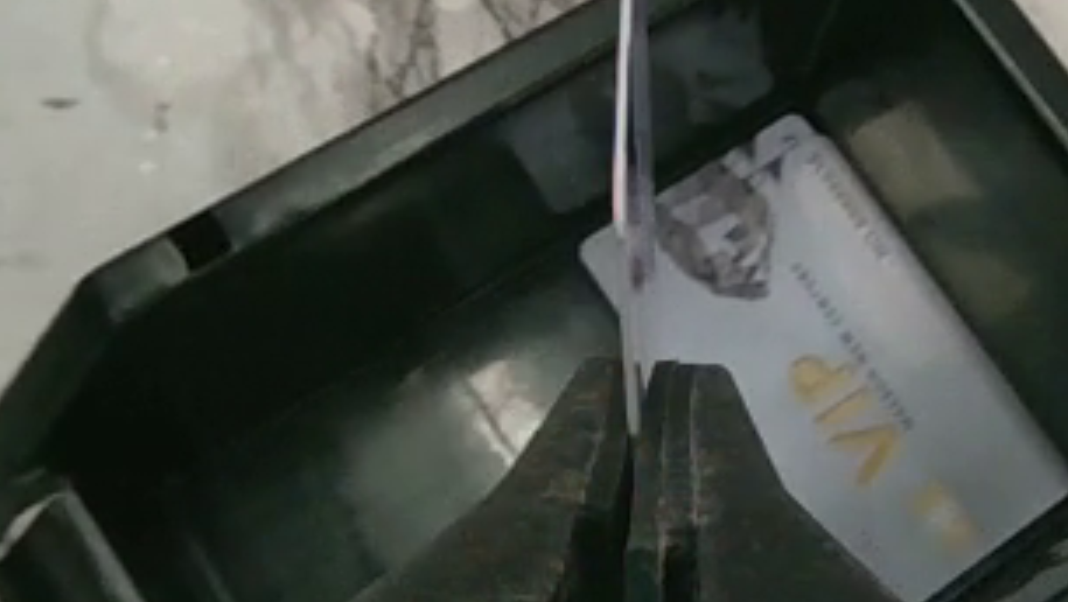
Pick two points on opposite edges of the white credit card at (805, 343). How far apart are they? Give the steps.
True size ≈ 9.1 cm
Edge pixels: (688, 179), (965, 566)
Size in pixels = √((965 − 688)² + (566 − 179)²) = 476 px
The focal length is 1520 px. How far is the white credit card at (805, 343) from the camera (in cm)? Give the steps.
Distance from the camera = focal length × true size ÷ size in pixels = 1520 × 9.1 ÷ 476 = 29.1 cm
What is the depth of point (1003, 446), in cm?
29.0
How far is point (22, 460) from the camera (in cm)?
22.4
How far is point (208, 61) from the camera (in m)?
0.302
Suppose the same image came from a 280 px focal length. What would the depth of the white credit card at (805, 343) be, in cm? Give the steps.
Distance from the camera = focal length × true size ÷ size in pixels = 280 × 9.1 ÷ 476 = 5.4 cm
